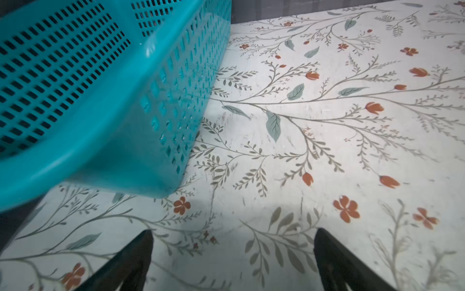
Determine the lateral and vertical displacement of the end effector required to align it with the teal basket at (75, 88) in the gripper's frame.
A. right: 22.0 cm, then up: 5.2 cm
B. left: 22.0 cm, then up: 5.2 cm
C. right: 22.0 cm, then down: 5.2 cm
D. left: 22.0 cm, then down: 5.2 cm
B
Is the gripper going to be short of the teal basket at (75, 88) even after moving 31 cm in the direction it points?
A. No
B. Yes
A
